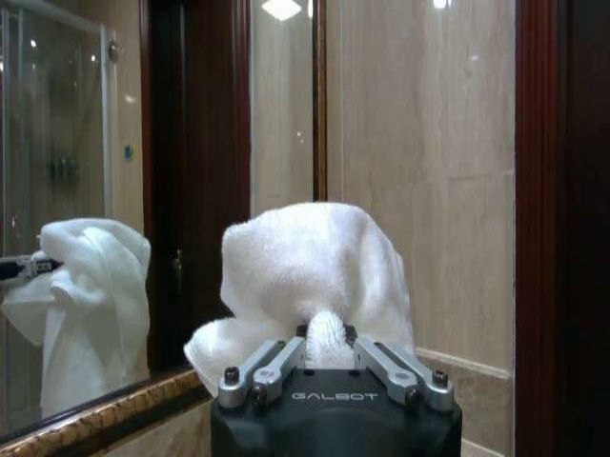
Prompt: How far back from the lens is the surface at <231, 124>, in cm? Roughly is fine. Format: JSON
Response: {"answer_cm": 124}

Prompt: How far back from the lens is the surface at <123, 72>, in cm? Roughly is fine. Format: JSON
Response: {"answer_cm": 166}

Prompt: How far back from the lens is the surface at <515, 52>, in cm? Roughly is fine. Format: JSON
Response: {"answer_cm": 55}

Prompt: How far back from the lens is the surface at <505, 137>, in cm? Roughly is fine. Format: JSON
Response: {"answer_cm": 59}

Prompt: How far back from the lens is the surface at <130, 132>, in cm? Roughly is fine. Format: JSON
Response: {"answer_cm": 162}

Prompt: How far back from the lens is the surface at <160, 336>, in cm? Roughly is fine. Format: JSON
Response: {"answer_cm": 143}

